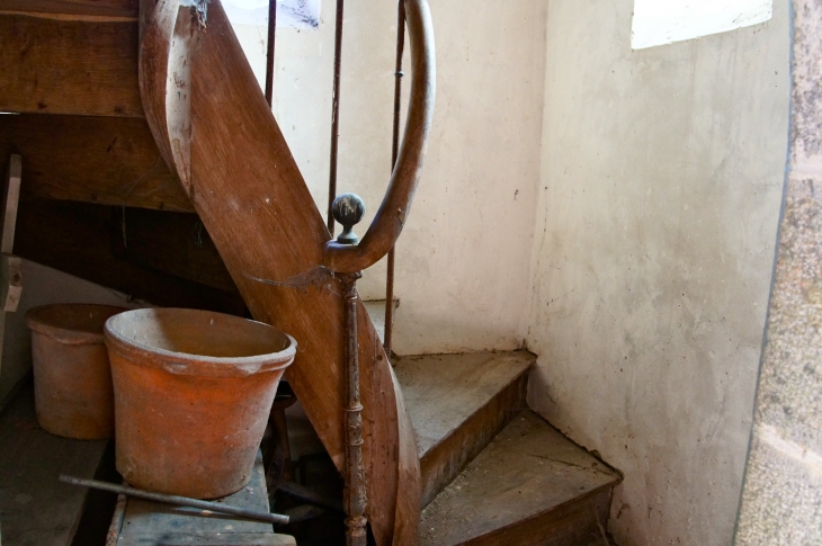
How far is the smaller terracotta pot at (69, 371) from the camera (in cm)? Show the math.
Edges: (75, 302), (75, 439)
Physical size: about 32.7 cm
Size in pixels = 439 - 302 = 137 px
Focal length: about 620 px
Depth = focal length * physical size / size in pixels = 620 * 32.7 / 137 = 148.0 cm
